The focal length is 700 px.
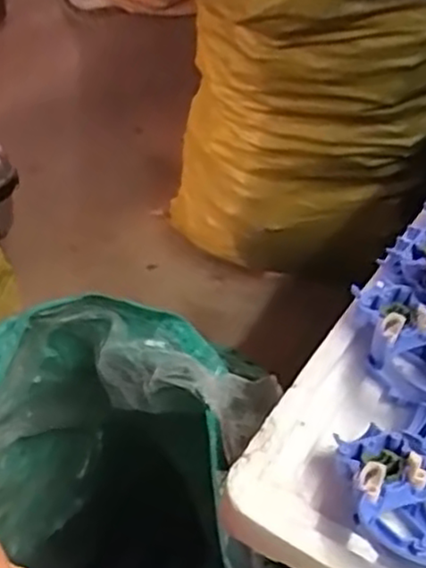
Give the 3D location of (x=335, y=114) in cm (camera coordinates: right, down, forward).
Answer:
(18.6, -25.7, 118.3)

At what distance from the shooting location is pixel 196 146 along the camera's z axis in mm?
1420

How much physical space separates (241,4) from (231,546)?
899 mm

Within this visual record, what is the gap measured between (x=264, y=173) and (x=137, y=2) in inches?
51.14

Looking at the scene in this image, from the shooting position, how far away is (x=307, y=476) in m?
0.361

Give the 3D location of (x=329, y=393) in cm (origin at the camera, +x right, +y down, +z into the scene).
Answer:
(6.5, 6.3, 40.2)

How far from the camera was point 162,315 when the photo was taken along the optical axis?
55.9 cm

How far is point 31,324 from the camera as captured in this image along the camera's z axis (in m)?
0.541

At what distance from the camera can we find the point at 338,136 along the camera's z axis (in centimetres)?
120.8

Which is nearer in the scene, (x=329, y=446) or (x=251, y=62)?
(x=329, y=446)

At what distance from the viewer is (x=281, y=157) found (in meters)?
1.279

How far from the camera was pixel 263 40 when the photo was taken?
1147 mm

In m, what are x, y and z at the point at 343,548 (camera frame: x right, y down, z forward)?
(0.060, 0.123, 0.320)

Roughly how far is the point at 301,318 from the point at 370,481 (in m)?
1.099

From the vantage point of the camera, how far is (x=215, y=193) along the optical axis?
4.456 feet

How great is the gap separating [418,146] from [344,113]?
0.416 ft

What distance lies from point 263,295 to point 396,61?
19.96 inches

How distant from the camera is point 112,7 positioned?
246.1 cm

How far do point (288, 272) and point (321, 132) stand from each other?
294 mm

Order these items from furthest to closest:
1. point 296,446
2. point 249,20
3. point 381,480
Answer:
point 249,20 → point 296,446 → point 381,480

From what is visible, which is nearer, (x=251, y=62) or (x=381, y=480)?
(x=381, y=480)

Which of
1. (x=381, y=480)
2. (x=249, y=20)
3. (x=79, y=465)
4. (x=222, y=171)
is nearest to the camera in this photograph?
(x=381, y=480)
